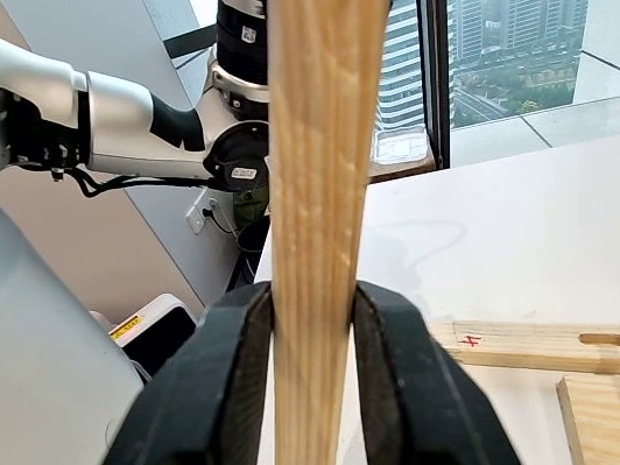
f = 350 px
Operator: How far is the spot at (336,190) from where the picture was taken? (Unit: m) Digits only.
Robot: 0.086
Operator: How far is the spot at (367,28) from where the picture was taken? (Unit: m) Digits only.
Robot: 0.077
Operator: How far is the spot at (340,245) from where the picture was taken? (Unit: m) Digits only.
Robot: 0.089
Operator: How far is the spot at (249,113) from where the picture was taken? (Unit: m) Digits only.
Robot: 0.311
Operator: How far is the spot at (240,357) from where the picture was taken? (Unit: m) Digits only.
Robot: 0.066
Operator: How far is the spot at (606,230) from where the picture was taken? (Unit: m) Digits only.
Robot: 0.383
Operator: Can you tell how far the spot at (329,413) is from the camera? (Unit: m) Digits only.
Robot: 0.109
